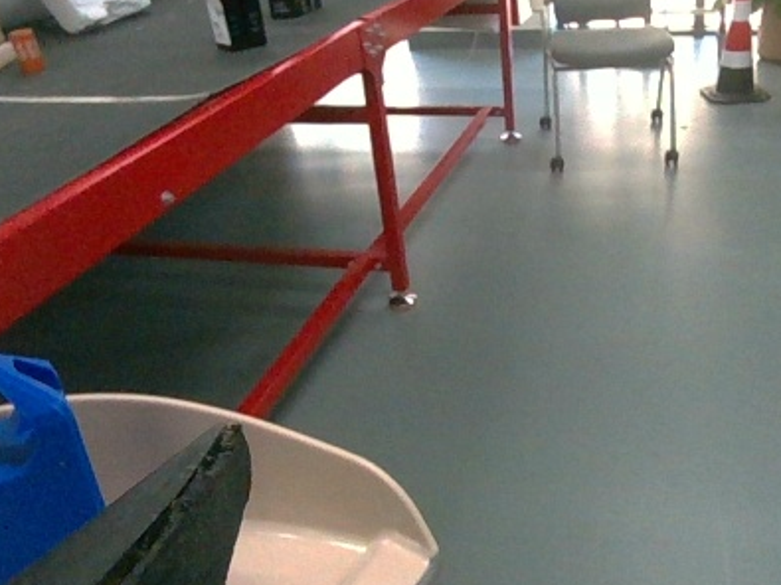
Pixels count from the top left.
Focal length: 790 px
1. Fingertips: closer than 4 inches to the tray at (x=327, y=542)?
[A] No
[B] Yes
[A] No
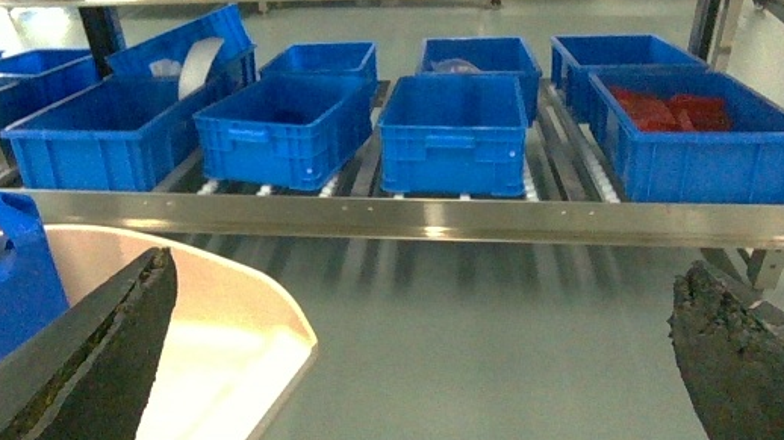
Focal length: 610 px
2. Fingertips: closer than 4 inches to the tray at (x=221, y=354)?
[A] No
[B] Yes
[A] No
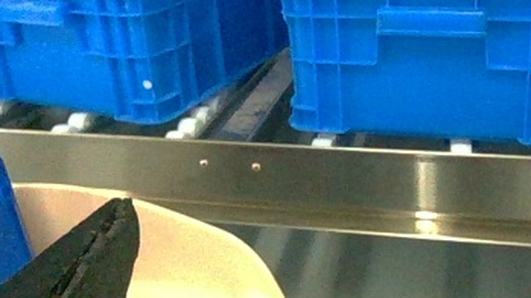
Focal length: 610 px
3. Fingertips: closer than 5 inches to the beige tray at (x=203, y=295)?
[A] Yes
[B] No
[B] No
